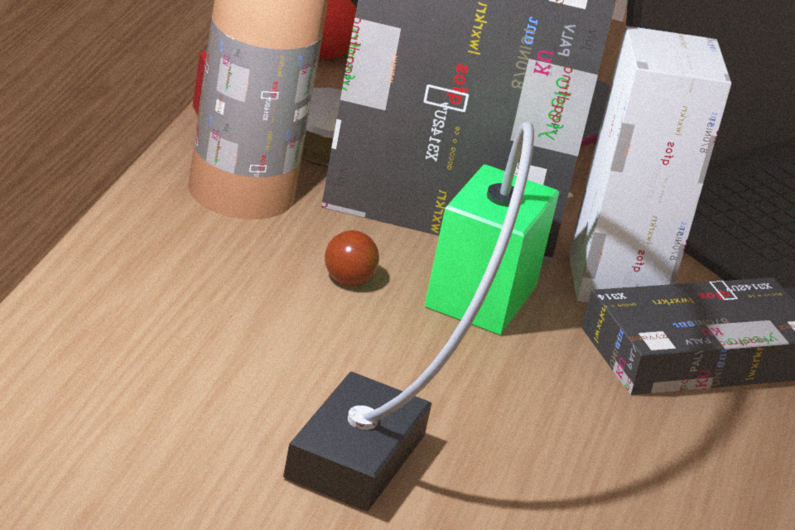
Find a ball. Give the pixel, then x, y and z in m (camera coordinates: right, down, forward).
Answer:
[351,257], at (-0.035, -0.005, 1.702)

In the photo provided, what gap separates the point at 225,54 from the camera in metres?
1.72

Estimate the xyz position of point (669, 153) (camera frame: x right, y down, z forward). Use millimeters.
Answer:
(208, -85, 1696)

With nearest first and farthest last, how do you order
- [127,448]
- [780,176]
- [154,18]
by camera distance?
1. [127,448]
2. [780,176]
3. [154,18]

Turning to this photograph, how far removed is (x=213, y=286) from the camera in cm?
169.4

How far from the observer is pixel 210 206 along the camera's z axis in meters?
1.79

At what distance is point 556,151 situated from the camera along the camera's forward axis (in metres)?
1.76

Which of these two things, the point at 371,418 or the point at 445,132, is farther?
the point at 445,132

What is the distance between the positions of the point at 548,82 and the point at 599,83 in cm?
36.6

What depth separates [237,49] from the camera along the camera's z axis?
67.35 inches

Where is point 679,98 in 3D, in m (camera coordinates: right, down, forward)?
(0.213, -0.126, 1.670)

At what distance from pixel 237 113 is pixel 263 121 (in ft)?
0.07

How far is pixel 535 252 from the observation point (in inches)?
67.66

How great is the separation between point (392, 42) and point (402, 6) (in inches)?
1.27

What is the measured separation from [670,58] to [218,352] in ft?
1.34

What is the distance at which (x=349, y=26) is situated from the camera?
2.02m

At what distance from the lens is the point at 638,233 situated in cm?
173.4
